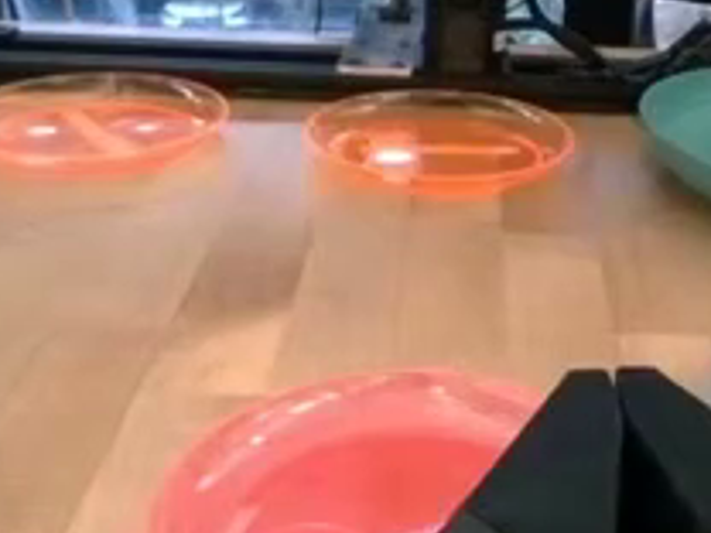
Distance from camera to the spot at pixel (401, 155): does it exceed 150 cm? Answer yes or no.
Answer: no
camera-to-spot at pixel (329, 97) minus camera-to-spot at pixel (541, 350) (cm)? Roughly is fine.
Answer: 29 cm
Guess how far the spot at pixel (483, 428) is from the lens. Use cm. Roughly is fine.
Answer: 41 cm
